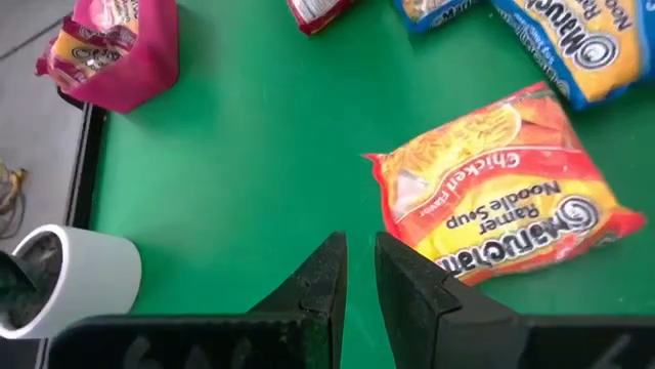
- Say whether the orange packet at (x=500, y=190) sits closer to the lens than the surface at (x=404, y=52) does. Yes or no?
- Yes.
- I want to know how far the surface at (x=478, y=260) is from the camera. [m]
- The depth is 0.191 meters.
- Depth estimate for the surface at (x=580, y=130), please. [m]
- Looks like 0.219 meters.
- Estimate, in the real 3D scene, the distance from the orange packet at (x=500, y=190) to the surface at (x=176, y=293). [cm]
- 28.8 centimeters
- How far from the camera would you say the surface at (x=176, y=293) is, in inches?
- Its depth is about 12.2 inches.
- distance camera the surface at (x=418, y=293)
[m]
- I'd estimate 0.067 meters.
